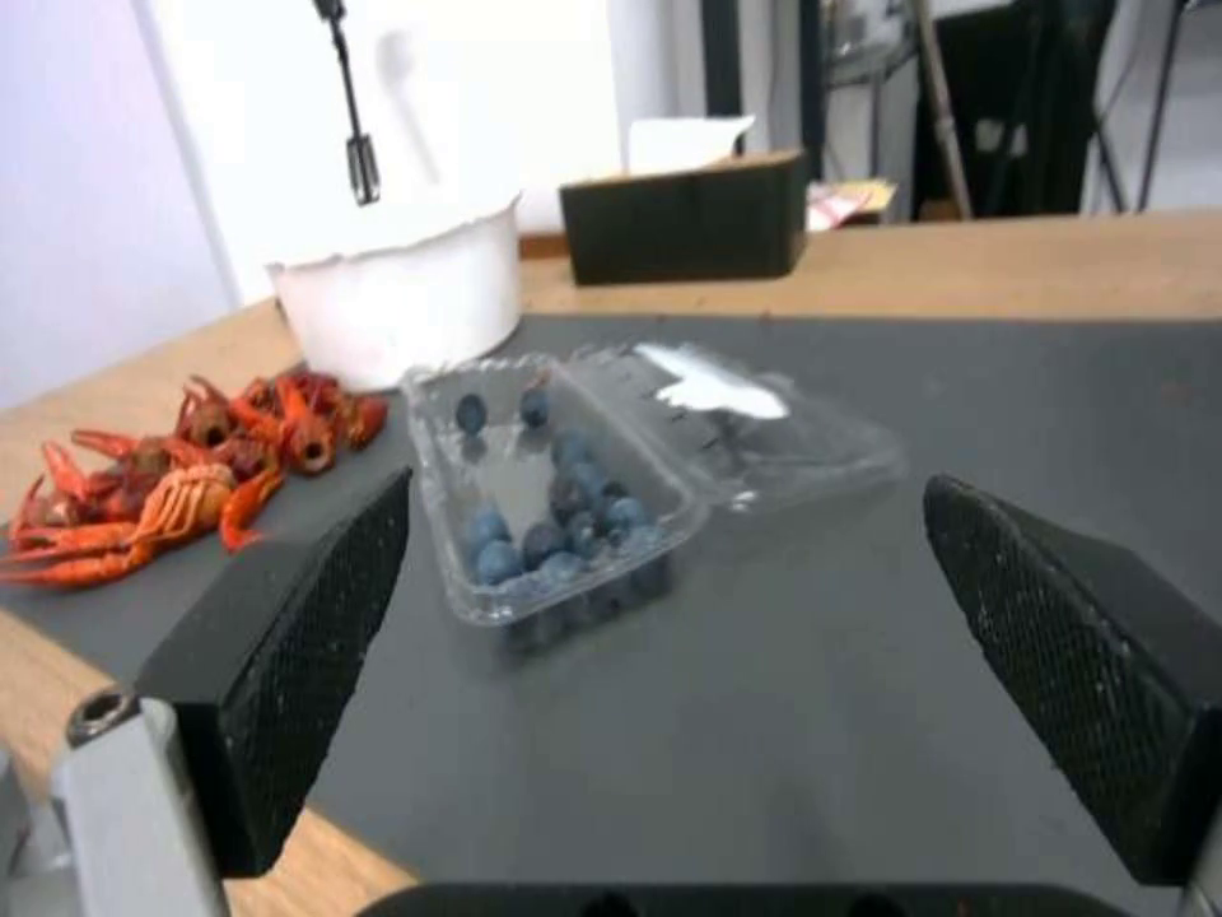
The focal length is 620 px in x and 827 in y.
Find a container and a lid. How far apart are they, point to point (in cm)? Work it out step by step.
Container: pixel (698, 434), depth ≈ 30.9 cm
Lid: pixel (758, 443), depth ≈ 30.5 cm
Difference across the image ≈ 2.9 cm
Depth difference = 30.9 − 30.5 = 0.4 cm
Straight-line distance = √(difference across the image² + depth difference²) = √(2.9² + 0.4²) = 2.9 cm
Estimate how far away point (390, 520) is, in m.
0.11
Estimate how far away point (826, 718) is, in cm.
20.3
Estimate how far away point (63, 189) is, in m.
1.00
